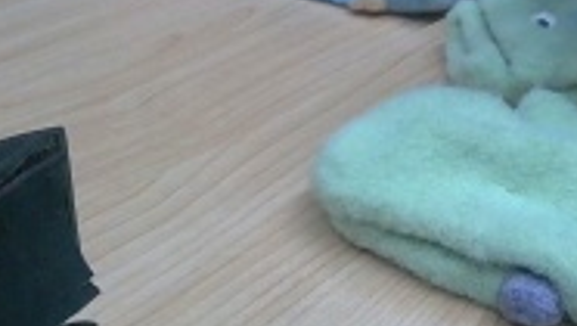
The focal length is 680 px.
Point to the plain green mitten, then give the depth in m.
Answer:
[528, 218], 0.166 m

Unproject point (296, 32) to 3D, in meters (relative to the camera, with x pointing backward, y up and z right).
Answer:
(-0.313, 0.061, 0.004)

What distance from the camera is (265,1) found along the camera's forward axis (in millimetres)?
350

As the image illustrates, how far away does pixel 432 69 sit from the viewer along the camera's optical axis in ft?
0.90

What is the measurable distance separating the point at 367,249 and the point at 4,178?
0.415ft

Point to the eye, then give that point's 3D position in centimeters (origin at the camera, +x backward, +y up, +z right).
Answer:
(544, 23), at (-24.4, 5.2, 9.6)

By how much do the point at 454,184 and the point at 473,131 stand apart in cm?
2.2

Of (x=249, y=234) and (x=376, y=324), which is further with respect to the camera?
(x=249, y=234)

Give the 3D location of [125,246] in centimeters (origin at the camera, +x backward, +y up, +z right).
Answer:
(-20.3, -2.4, -4.7)

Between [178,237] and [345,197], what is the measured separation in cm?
5.4

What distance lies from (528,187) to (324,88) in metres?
0.11

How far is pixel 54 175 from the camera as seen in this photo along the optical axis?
0.285 feet

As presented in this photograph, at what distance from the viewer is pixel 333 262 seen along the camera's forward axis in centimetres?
18.8

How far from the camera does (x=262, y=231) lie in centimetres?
20.2

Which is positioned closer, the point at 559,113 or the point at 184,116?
the point at 559,113

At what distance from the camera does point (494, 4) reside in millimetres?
254

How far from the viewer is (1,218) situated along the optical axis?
0.08 metres

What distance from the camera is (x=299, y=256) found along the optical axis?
0.19 m

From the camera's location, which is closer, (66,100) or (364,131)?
(364,131)
